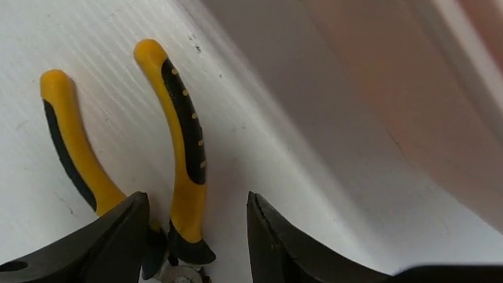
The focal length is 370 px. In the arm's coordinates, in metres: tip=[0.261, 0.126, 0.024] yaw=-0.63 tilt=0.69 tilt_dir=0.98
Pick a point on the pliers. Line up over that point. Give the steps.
Pliers: at (175, 259)
Going straight down, the gripper lands at: (197, 199)
Gap right in the image ≈ -0.010 m
Gap up in the image ≈ -0.030 m
Image right, in the arm's axes = (cos(yaw), sin(yaw)) = (cos(-0.63), sin(-0.63)) = (0.808, -0.589)
Image up, in the arm's axes = (-sin(yaw), cos(yaw)) = (0.589, 0.808)
Move = gap right × image right + gap up × image up = -0.010 × (0.808, -0.589) + (-0.030) × (0.589, 0.808) = (-0.026, -0.018) m
New position = tip + move = (0.261, 0.126) + (-0.026, -0.018) = (0.235, 0.108) m
Distance to move = √((-0.026)² + (-0.018)²) = 0.032 m
Lined up before moving (within 0.02 m)? 0.032 ≥ 0.02, so no
